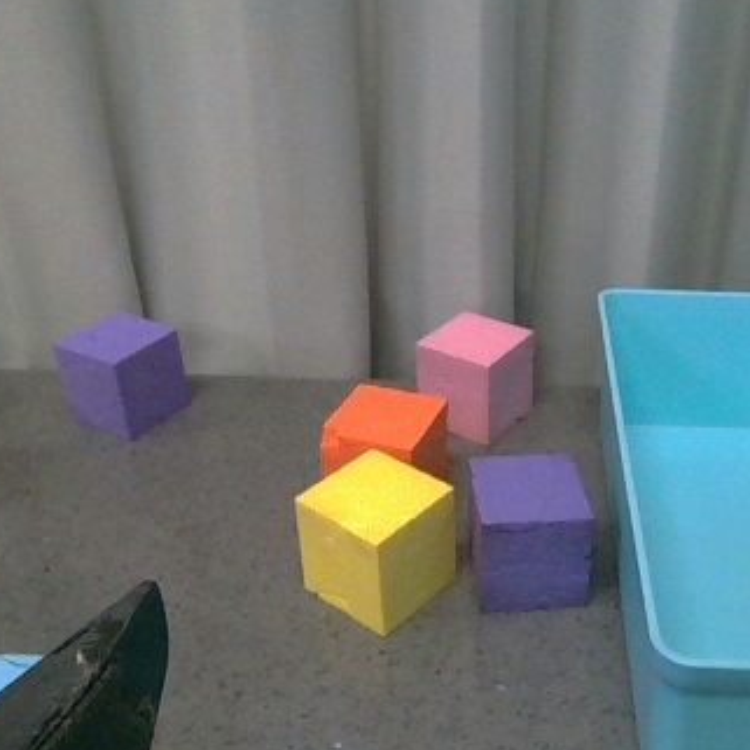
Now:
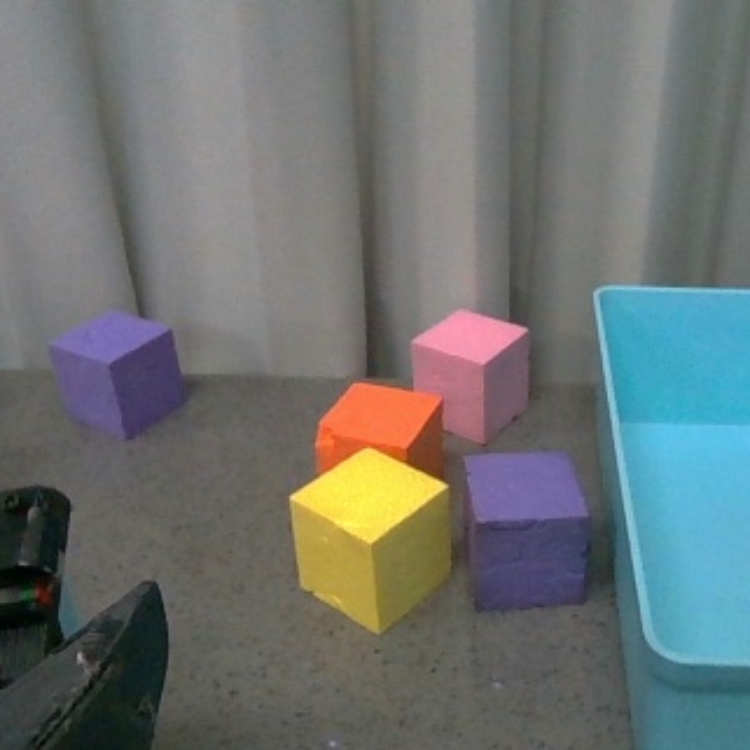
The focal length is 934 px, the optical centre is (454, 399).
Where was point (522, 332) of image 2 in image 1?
[526, 335]
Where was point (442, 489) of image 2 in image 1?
[447, 491]
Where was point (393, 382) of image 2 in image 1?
[398, 384]
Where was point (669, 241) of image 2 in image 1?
[674, 245]
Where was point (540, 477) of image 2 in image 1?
[545, 480]
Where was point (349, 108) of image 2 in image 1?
[354, 110]
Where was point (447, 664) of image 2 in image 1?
[452, 666]
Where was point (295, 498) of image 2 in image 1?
[300, 500]
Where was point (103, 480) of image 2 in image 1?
[109, 480]
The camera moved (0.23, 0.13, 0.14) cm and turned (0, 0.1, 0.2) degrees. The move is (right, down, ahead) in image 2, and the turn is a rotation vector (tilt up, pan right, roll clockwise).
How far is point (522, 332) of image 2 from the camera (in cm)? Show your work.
Same point in image 1: (526, 335)
Lens distortion: small
Without the rotation = (526, 335) rotated by (0, -0.1, -0.2) degrees = (524, 335)
Parallax in y = 335 - 332 = 3 px, too small to triangulate
Depth ≈ 64.2 cm
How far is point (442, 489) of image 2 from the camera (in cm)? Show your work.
Same point in image 1: (447, 491)
Lens distortion: small
Without the rotation = (447, 491) rotated by (0, -0.1, -0.2) degrees = (446, 491)
Parallax in x = 446 - 442 = 4 px, too small to triangulate
Depth ≈ 47.9 cm
